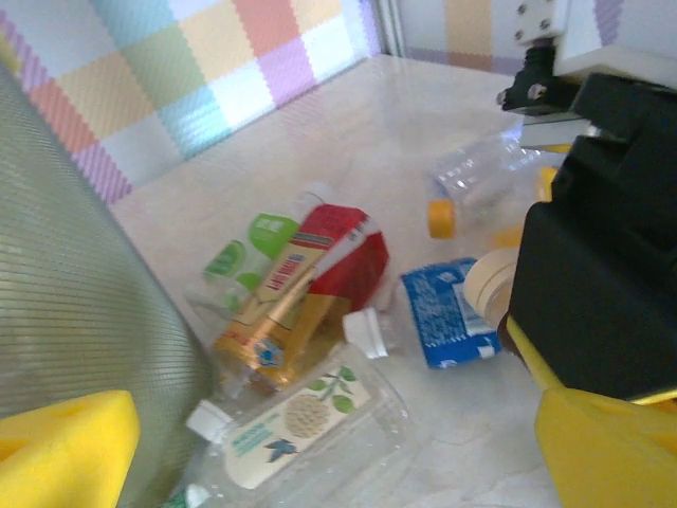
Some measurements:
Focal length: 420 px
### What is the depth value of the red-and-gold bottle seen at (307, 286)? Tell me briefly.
That's 0.268m.

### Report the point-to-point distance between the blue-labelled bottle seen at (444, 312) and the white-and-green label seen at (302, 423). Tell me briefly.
That's roughly 0.095m.

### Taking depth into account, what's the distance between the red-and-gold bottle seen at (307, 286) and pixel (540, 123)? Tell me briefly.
About 0.161m.

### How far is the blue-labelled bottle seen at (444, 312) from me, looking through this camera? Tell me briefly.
The depth is 0.226m.

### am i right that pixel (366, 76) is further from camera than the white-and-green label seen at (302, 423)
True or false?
true

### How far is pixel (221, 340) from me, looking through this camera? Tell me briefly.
Somewhere near 0.254m.

